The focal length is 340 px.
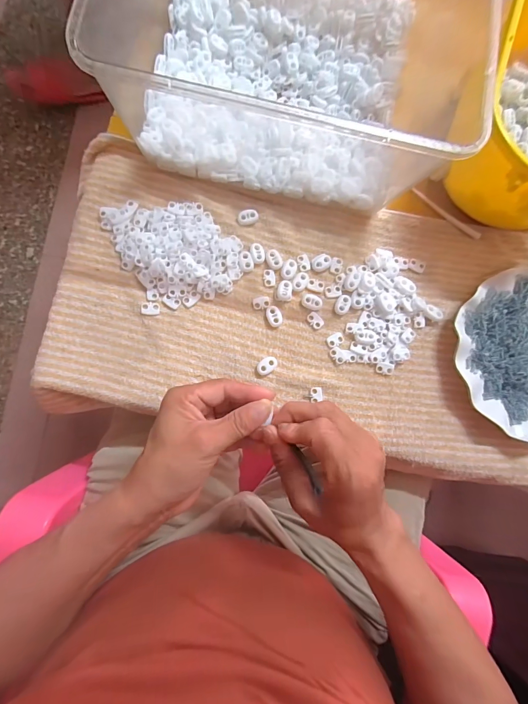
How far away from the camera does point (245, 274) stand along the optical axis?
362 millimetres

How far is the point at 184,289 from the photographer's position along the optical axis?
349 millimetres

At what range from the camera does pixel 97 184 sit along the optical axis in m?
0.353

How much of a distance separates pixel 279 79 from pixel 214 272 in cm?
23.7

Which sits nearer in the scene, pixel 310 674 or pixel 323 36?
pixel 310 674

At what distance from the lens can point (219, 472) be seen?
1.417ft

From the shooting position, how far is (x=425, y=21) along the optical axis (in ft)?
3.068

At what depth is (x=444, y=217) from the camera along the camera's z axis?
0.397 meters

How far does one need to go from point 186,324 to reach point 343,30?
1.225 ft

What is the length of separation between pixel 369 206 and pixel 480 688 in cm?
42.9

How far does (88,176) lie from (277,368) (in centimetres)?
28.6

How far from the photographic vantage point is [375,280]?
371 mm

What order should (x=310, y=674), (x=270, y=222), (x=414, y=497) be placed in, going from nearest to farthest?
1. (x=310, y=674)
2. (x=270, y=222)
3. (x=414, y=497)

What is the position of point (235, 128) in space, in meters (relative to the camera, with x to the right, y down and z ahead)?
(-0.030, -0.230, 0.348)

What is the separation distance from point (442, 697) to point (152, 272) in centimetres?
44.5

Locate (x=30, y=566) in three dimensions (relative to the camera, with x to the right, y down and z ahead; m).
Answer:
(-0.178, 0.163, 0.255)

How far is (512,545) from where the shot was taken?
1372mm

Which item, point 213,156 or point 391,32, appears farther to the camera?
point 391,32

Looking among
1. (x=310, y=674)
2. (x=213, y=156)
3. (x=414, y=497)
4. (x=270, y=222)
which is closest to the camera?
(x=310, y=674)

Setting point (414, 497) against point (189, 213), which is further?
point (414, 497)

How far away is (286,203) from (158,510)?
1.070 ft

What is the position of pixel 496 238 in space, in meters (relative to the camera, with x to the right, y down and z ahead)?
(0.269, -0.132, 0.404)

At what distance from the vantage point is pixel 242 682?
22.7cm
